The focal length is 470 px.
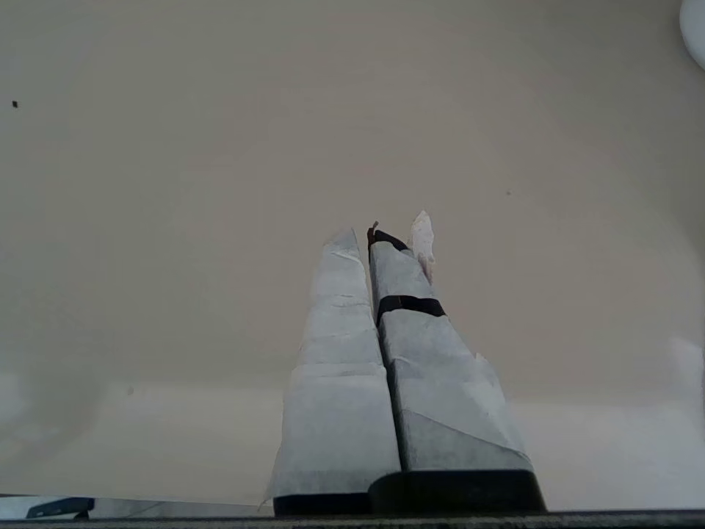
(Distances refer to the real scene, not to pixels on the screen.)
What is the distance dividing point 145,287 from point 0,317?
61 mm

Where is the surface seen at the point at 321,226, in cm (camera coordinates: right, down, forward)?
(-1.5, -1.8, 22.8)

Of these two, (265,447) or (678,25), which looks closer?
(265,447)

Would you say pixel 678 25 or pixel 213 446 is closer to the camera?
pixel 213 446

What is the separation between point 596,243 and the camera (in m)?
0.241

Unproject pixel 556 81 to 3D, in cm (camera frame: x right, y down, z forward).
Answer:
(11.8, -10.6, 27.8)

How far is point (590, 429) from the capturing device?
0.207 m

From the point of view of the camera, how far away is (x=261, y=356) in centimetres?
20.1

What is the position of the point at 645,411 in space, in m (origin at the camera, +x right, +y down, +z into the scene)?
(0.129, 0.065, 0.213)

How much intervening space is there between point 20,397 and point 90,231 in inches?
3.02

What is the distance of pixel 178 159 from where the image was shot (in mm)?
233

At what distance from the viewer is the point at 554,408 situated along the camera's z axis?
0.209m

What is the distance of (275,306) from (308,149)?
3.37 inches

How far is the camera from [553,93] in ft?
0.900

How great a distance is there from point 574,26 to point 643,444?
24.2cm

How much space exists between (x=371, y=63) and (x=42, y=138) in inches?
7.05

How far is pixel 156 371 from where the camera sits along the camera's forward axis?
194 mm

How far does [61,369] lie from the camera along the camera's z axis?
0.623 feet

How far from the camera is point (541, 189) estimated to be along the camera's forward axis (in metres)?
0.249

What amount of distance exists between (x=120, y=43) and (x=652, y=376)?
319 mm
